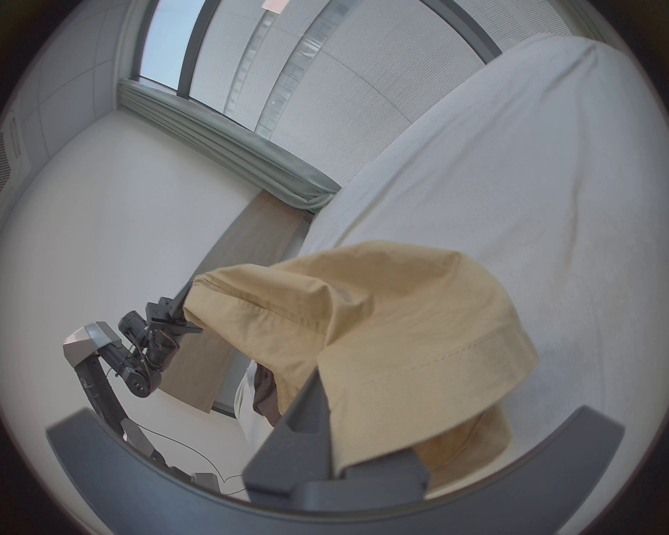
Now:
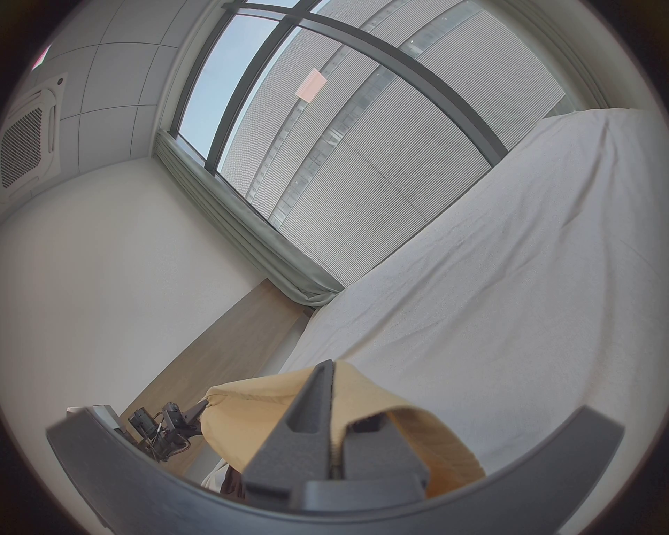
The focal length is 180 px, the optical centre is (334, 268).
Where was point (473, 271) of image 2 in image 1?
[468, 129]
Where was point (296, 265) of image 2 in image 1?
[291, 169]
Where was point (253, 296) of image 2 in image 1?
[252, 208]
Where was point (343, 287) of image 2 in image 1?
[339, 187]
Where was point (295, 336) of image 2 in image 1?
[299, 240]
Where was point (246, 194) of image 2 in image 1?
[224, 110]
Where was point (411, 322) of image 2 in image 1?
[415, 176]
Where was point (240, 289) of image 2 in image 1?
[238, 204]
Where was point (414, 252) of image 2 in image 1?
[410, 135]
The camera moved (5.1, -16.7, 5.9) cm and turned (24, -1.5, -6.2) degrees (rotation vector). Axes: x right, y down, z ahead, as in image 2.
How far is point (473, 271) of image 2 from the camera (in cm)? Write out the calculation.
In image 1: (468, 129)
Lens distortion: too large to triangulate
Depth ≈ 36.1 cm
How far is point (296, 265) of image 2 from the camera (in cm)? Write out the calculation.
In image 1: (291, 169)
Lens distortion: too large to triangulate
Depth ≈ 127.4 cm
